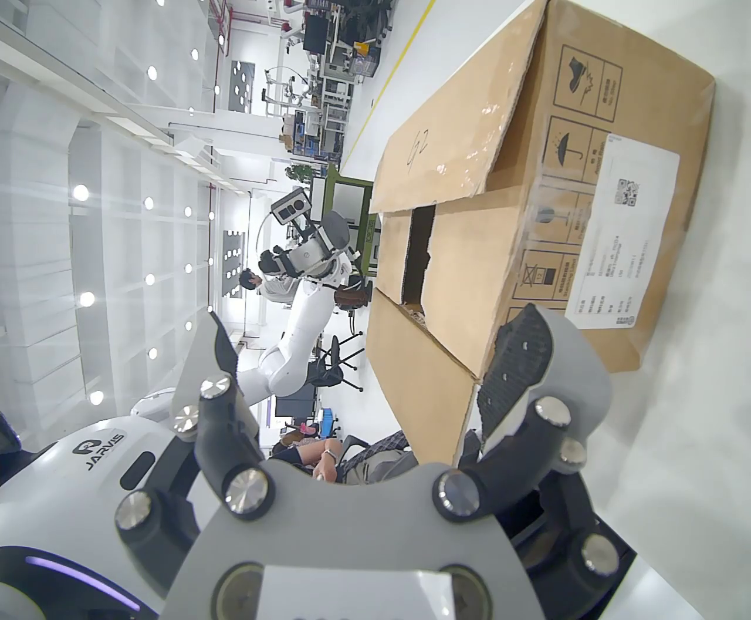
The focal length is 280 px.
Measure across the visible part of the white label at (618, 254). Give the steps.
Real size ≈ 13.1 cm
Endpoints: (601, 328), (645, 143)
Apparent size = √((645 - 601)² + (328 - 143)²) = 190 px
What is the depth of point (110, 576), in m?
0.288
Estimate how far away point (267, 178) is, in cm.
673.0
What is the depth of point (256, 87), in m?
5.809
